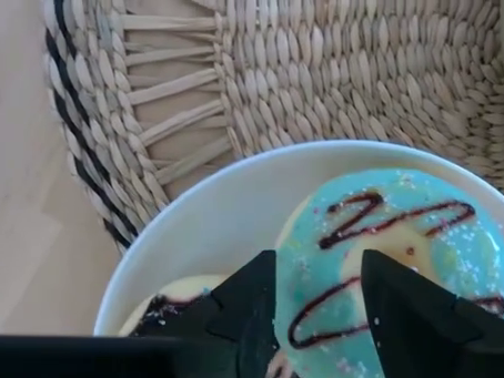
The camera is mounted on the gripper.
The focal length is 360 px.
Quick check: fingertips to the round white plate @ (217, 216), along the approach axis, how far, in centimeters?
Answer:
3.2 cm
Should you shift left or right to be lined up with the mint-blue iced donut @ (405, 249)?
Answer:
right
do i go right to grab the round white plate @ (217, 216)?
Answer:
nope
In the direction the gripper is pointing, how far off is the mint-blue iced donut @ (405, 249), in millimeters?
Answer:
7 mm
